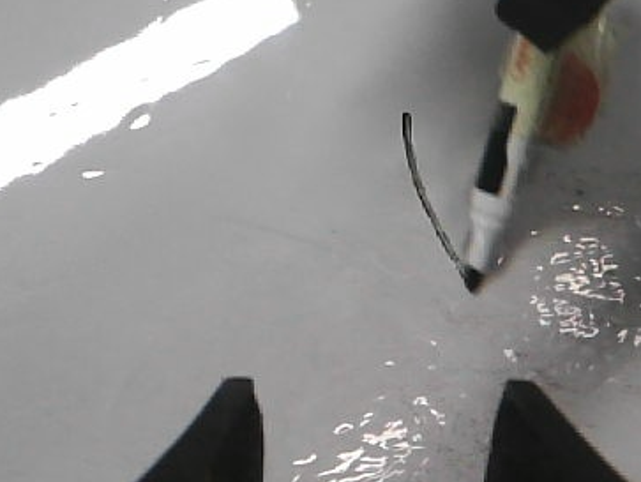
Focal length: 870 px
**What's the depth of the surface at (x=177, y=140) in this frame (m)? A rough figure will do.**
0.27 m

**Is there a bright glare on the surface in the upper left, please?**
Yes, a bright white band of reflected light runs across the upper left.

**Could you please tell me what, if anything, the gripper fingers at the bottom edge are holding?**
The two dark fingers at the bottom edge don't appear to be holding anything.

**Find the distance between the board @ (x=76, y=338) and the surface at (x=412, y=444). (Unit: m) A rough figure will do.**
0.10 m

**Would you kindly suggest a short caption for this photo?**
Marker drawing on a glossy surface

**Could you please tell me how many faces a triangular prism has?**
A triangular prism has five faces.

